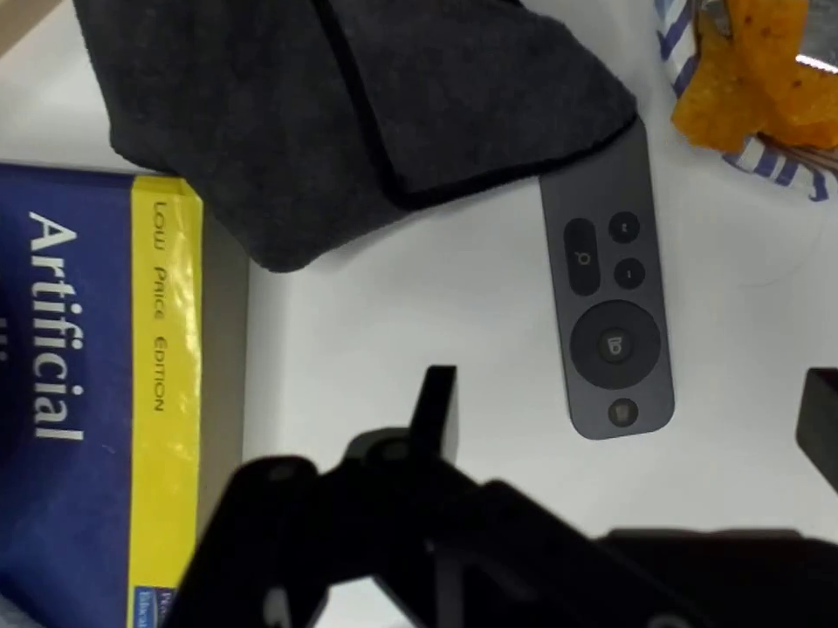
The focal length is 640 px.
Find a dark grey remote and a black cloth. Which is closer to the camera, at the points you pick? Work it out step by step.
Dark grey remote: pixel (599, 206), depth: about 26.5 cm
Black cloth: pixel (339, 112), depth: about 22.3 cm
Comparison: 22.3 < 26.5
Answer: black cloth
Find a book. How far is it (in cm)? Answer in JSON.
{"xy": [75, 247], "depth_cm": 22.2}
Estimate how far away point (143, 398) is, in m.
0.232
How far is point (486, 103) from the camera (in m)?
0.224
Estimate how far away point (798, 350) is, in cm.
28.4
